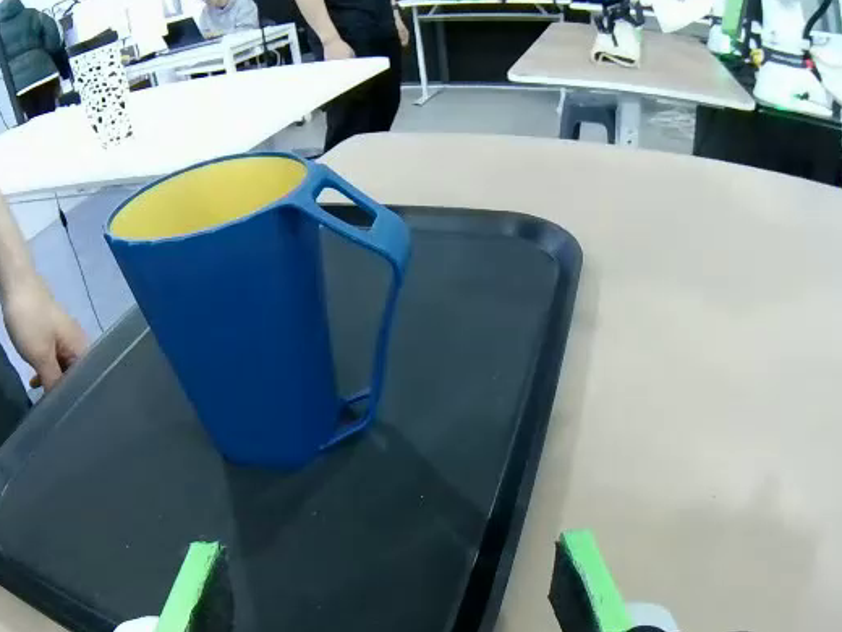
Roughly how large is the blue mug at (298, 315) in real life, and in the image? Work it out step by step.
Actual size ~ 13.2 cm
Endpoints: (217, 160), (358, 430)
Size in pixels = sqrt((358 - 217)**2 + (430 - 160)**2) = 305 px
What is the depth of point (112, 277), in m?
2.300
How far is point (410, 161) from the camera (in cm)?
52.5
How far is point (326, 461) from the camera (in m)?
0.252
